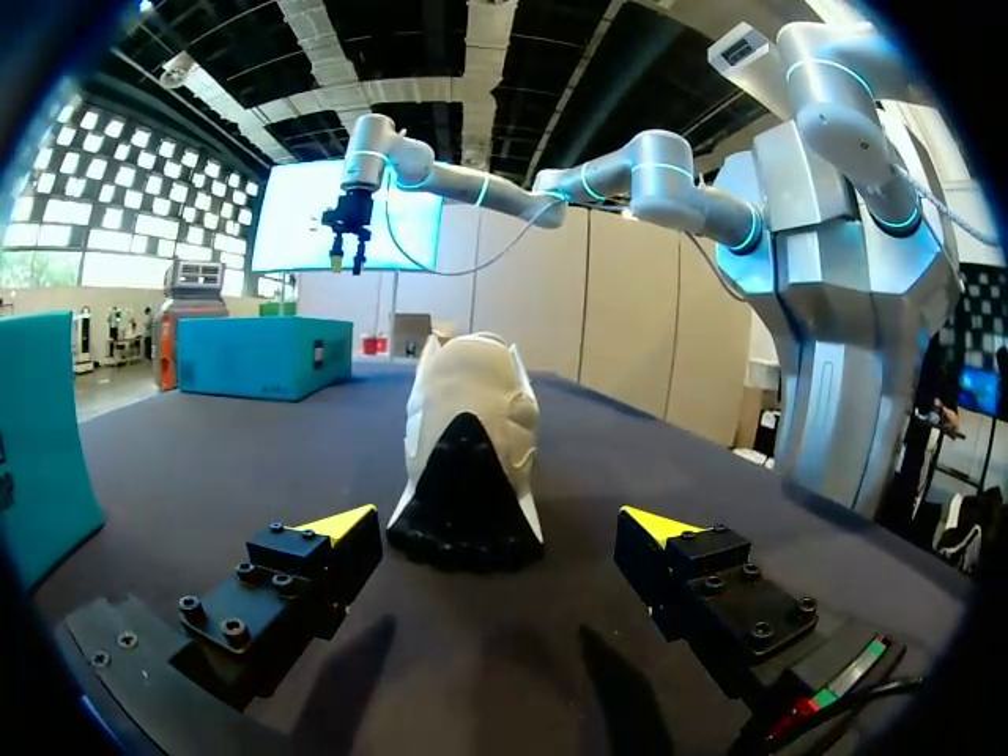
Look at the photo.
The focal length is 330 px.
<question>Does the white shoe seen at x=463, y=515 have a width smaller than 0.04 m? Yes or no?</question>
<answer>no</answer>
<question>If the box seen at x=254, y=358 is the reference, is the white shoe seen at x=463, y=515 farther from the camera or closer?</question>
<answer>closer</answer>
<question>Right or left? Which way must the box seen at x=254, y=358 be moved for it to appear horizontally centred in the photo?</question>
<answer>right</answer>
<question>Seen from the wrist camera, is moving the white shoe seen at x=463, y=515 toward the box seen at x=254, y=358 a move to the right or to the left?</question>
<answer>left</answer>
